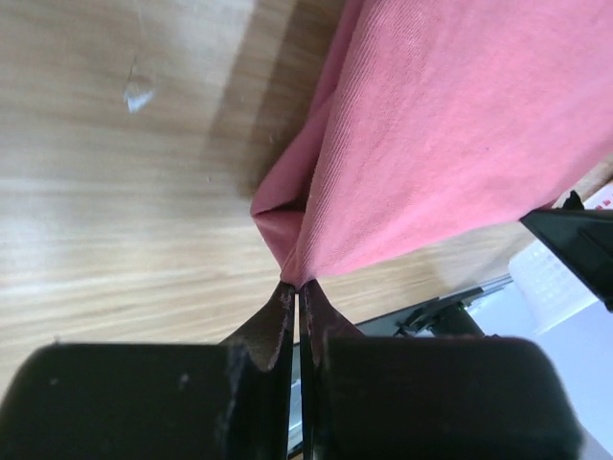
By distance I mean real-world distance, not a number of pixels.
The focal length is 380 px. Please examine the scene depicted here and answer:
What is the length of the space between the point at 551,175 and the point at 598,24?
0.119 meters

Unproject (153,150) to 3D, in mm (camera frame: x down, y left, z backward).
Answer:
(-24, 45, -110)

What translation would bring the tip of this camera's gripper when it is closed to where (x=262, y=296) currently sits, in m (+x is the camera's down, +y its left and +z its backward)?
(0.021, 0.024, -0.078)

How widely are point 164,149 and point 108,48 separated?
33 mm

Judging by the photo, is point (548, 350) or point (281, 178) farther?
point (548, 350)

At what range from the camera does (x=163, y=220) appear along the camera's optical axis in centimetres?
13.5

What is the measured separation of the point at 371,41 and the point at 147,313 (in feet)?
0.495

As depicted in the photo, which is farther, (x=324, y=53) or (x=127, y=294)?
(x=127, y=294)

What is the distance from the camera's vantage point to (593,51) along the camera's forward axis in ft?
0.523

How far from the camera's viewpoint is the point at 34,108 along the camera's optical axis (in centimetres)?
8.5

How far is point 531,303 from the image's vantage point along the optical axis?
0.517m

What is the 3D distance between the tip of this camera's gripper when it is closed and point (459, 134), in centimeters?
9.2

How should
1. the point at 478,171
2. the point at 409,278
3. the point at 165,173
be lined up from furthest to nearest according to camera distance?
the point at 409,278 > the point at 478,171 > the point at 165,173

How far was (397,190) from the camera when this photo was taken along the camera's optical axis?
0.167 meters

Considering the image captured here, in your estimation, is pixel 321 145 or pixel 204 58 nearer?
pixel 204 58

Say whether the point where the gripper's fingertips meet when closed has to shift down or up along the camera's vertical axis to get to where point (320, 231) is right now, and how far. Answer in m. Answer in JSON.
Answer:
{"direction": "up", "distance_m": 0.018}

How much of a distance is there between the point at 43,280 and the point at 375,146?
0.124 m

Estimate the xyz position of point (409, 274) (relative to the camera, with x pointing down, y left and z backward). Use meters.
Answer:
(0.040, -0.097, -0.356)

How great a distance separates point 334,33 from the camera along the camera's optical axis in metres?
0.109

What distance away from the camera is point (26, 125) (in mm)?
87

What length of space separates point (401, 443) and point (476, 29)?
0.131 m

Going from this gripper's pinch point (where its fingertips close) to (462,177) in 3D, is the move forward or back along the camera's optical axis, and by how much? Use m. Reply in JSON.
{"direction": "forward", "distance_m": 0.041}

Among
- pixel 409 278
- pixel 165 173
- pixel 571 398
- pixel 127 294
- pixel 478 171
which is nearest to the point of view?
pixel 165 173

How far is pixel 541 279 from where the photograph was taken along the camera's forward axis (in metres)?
0.511

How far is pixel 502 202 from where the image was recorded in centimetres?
24.5

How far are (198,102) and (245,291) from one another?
128mm

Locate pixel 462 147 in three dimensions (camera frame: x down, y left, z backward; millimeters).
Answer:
(-39, -70, -170)
